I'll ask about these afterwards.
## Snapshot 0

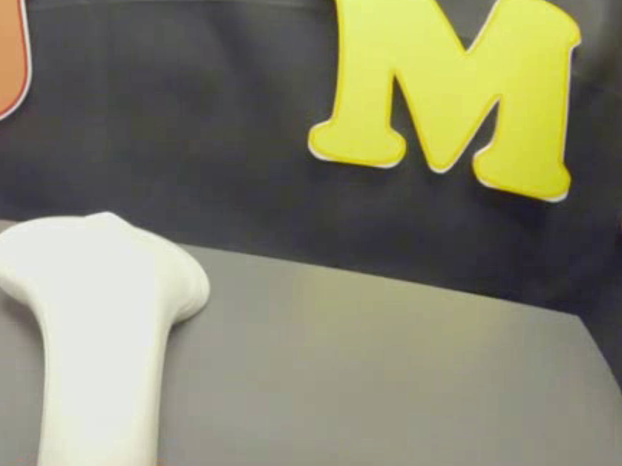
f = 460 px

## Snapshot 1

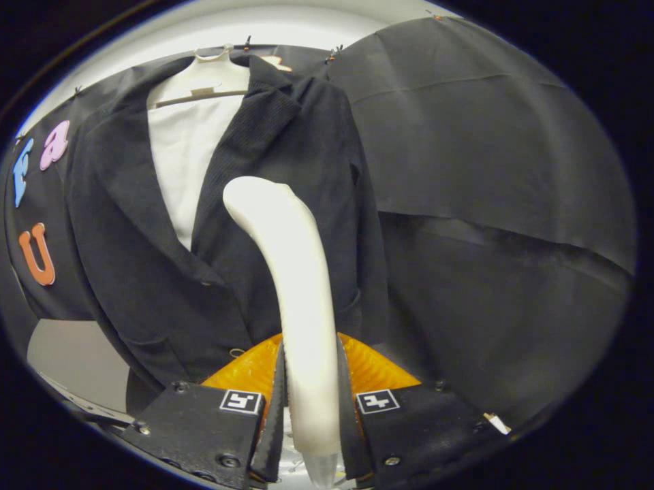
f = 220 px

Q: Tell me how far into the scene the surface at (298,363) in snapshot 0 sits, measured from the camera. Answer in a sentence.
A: The depth is 207 millimetres.
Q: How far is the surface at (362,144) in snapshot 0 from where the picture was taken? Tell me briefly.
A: About 547 millimetres from the camera.
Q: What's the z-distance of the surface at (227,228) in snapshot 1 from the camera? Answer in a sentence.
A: The camera is 203 millimetres from the surface at (227,228) in snapshot 1.
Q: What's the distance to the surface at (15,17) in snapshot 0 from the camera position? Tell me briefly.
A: Depth: 404 millimetres.
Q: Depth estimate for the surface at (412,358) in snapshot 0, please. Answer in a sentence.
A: It's roughly 228 millimetres from the lens.
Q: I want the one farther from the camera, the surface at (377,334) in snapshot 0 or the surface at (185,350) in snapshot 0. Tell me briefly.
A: The surface at (377,334) in snapshot 0, by depth.
